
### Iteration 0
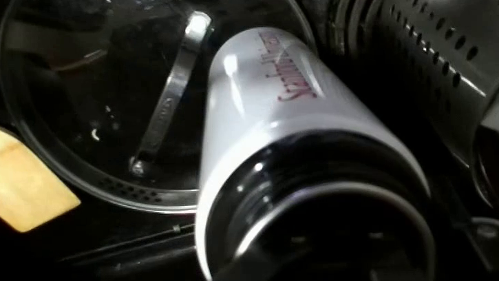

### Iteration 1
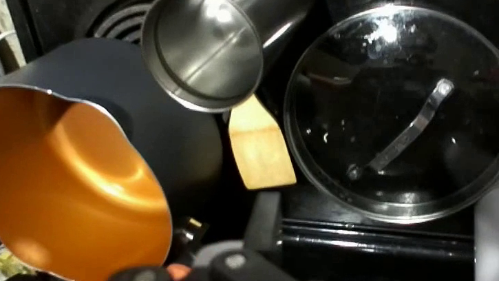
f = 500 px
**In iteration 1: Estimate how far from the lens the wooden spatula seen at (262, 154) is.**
approximately 54.1cm

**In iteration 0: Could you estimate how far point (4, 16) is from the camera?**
approximately 35.9cm

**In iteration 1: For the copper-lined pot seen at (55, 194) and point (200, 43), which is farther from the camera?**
the copper-lined pot seen at (55, 194)

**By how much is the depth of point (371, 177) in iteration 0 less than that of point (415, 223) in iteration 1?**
38.3cm

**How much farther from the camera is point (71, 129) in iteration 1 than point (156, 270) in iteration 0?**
13.6cm

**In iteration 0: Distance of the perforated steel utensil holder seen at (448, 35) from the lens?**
approximately 25.7cm

